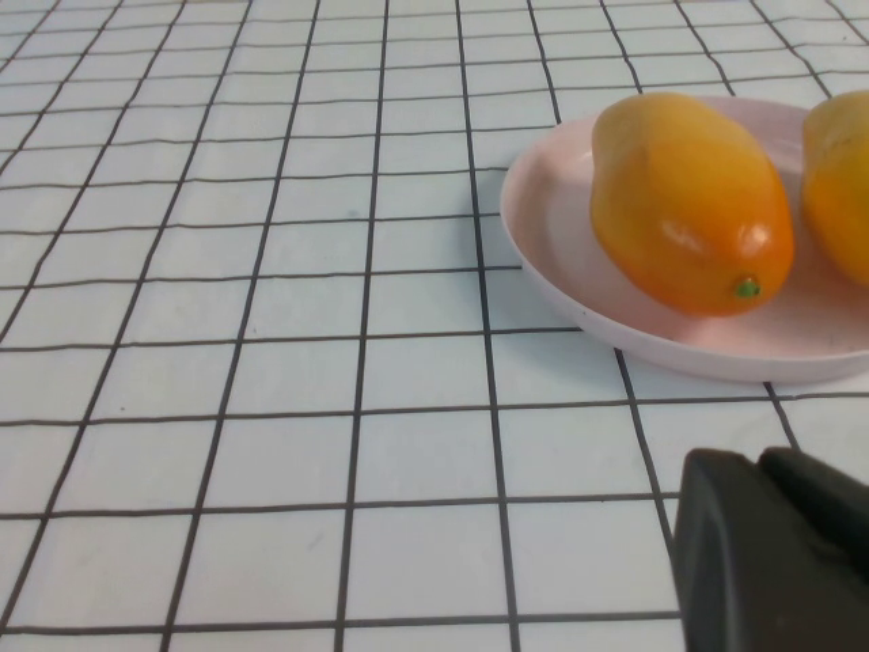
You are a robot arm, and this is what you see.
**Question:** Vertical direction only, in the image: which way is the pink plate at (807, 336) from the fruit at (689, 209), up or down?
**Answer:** down

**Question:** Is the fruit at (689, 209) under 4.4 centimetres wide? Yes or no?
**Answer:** no

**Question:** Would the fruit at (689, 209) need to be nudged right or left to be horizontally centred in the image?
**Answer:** left

